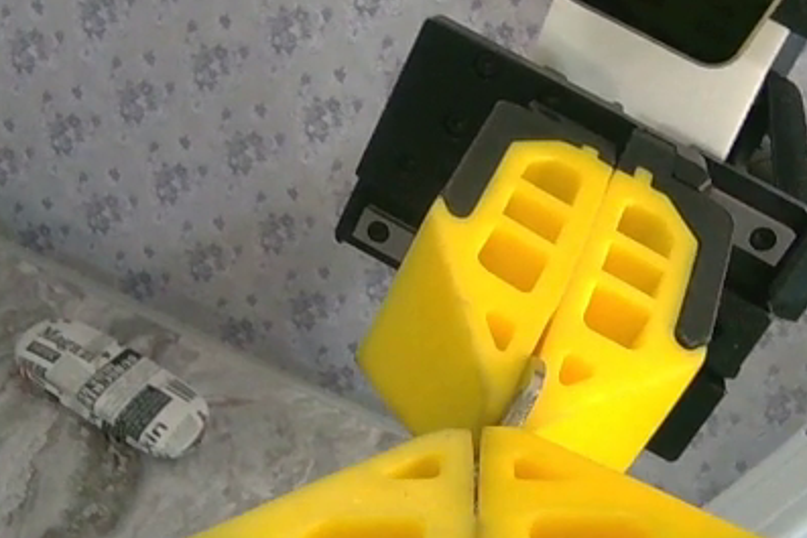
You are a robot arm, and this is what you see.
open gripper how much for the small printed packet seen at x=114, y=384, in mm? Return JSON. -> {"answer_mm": 63}
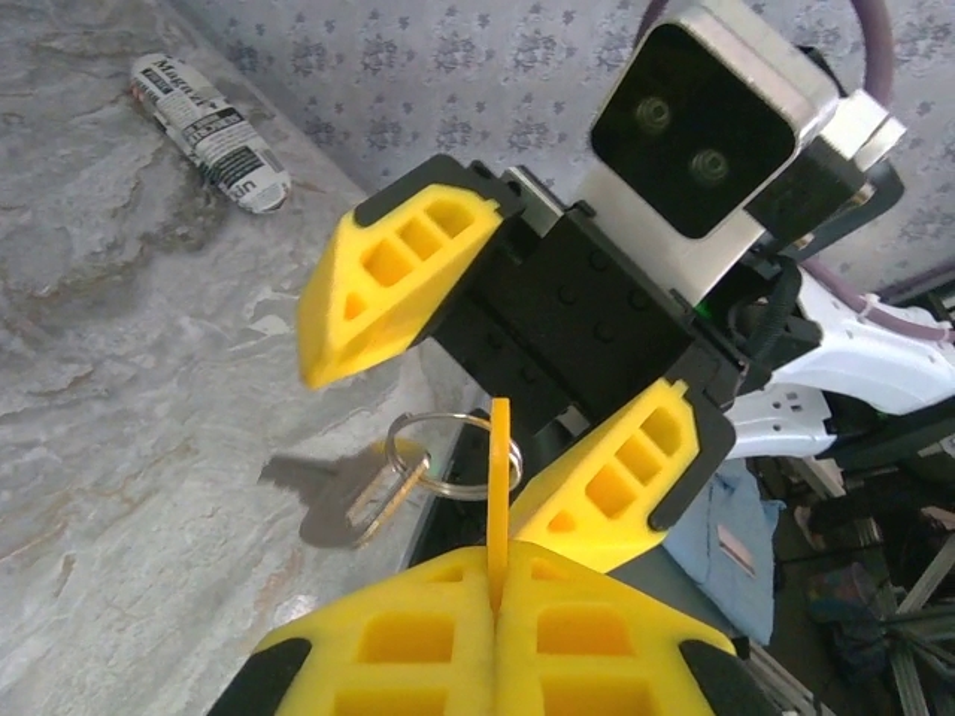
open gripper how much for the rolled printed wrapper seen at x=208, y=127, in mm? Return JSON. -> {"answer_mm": 64}
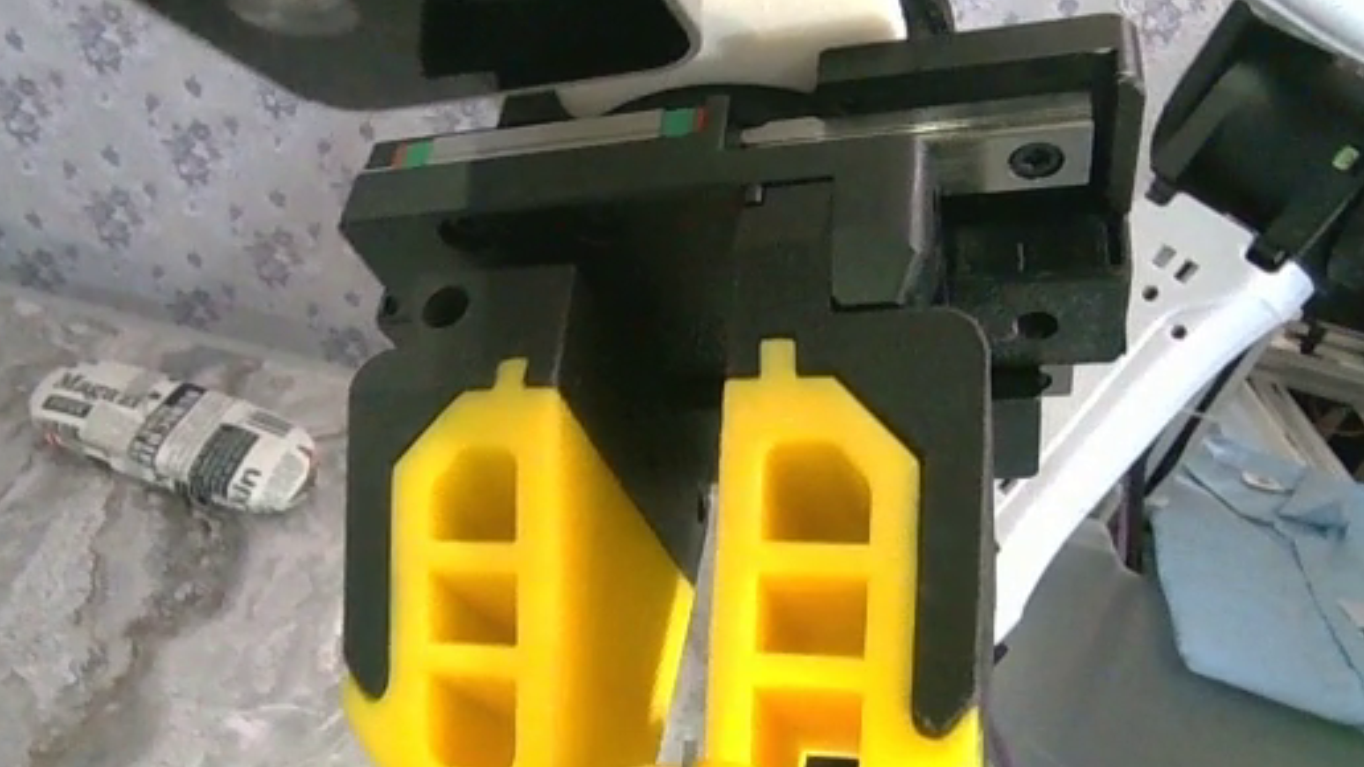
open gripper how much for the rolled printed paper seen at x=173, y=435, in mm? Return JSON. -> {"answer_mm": 63}
